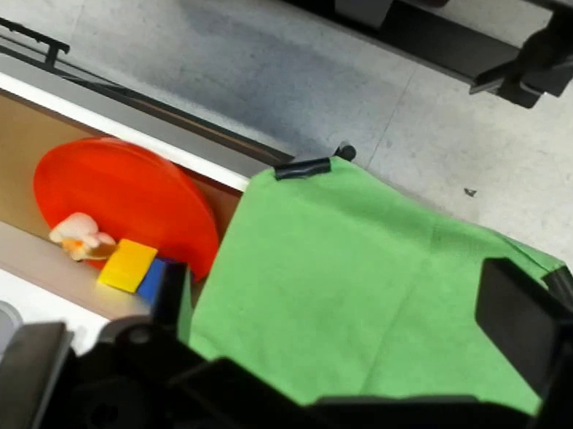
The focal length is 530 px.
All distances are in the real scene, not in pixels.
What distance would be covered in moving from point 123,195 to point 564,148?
0.924m

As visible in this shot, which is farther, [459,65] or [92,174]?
[459,65]

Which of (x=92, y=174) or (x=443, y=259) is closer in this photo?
(x=443, y=259)

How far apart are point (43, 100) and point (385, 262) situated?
331 millimetres

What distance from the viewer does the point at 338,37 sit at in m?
1.101

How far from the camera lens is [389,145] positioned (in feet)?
3.705

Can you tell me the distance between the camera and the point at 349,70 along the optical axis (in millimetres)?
1110

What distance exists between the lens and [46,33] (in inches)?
45.23

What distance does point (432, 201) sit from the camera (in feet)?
3.746

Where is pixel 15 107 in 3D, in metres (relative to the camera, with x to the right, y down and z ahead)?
(-0.278, -0.111, 0.533)

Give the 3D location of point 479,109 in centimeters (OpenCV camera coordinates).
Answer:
(38.3, -21.0, 110.2)

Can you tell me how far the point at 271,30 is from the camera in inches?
43.75

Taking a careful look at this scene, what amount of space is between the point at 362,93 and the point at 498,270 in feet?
3.285

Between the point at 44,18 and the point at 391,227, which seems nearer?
the point at 391,227

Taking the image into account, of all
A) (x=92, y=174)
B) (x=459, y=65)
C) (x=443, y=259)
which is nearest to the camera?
(x=443, y=259)

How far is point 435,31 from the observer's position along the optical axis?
1030 mm

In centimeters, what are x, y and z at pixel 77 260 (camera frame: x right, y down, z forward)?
(-21.1, 4.7, 52.6)

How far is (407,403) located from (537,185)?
44.65 inches

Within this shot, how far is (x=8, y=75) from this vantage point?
1.535 feet

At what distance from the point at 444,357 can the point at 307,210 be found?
6.25 inches

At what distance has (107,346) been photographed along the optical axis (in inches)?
4.40

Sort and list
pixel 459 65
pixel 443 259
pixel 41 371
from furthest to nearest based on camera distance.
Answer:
pixel 459 65 > pixel 443 259 > pixel 41 371

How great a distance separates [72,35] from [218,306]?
94.2 cm
